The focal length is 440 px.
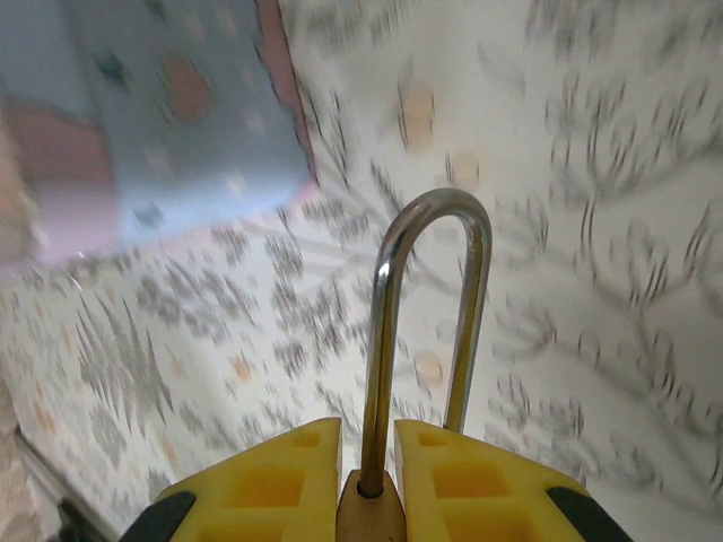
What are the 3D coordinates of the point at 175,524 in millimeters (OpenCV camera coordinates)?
(-25, 33, 57)

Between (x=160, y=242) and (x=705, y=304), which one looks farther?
(x=160, y=242)

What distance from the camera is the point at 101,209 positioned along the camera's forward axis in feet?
0.31

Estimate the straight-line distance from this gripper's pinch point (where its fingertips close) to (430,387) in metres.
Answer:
0.04

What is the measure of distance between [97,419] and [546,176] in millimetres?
383

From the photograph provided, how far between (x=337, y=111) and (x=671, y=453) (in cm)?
11.3

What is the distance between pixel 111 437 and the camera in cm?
33.6

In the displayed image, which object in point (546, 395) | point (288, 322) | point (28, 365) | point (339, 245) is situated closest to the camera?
point (546, 395)

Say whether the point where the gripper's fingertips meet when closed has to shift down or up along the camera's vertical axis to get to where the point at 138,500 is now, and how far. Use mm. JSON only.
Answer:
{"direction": "down", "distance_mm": 139}

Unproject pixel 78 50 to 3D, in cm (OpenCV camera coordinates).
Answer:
(-6.1, -4.7, 9.3)

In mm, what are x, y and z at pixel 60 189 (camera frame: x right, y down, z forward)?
(-62, -17, 89)

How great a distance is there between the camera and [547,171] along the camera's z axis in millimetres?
92

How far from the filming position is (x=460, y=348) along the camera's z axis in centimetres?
9.4

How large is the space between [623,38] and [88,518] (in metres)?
0.60

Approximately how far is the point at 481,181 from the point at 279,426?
5.16 inches

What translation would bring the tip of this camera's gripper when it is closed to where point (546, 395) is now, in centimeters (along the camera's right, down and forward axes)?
(4.2, -0.6, 1.1)

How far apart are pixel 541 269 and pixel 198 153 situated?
0.282 ft

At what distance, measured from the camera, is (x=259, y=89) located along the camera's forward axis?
0.12 m

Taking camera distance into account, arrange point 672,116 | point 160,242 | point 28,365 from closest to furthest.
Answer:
1. point 672,116
2. point 160,242
3. point 28,365

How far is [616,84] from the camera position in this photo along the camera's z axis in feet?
0.26

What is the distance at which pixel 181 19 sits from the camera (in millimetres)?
108

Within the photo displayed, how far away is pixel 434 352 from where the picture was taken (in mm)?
122

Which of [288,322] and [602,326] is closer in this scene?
[602,326]

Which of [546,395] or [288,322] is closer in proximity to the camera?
[546,395]

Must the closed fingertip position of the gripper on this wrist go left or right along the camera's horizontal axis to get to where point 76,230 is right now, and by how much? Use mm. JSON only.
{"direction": "left", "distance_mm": 63}

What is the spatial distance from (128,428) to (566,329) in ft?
1.02

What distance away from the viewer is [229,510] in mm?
60
